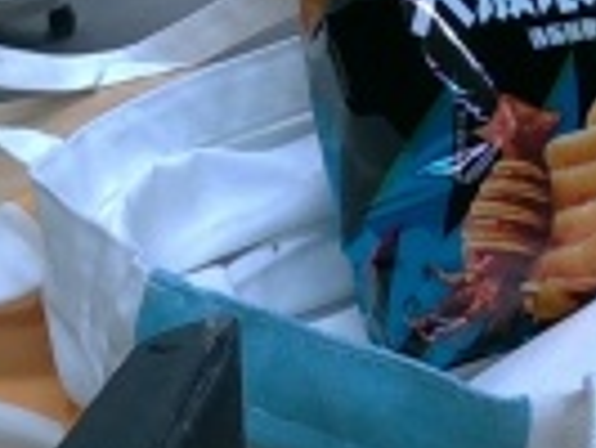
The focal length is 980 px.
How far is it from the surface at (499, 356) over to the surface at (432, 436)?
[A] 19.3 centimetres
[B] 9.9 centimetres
[B]

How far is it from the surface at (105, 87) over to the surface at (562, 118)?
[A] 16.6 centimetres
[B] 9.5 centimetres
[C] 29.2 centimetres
[C]

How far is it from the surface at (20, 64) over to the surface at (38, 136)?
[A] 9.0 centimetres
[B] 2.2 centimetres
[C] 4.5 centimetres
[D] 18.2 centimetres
[D]

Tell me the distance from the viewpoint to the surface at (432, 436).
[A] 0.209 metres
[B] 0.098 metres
[A]

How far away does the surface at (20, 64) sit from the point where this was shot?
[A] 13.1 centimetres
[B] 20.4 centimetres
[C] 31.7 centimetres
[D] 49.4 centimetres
[D]

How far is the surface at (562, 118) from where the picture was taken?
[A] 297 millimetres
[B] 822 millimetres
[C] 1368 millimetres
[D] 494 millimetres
[A]

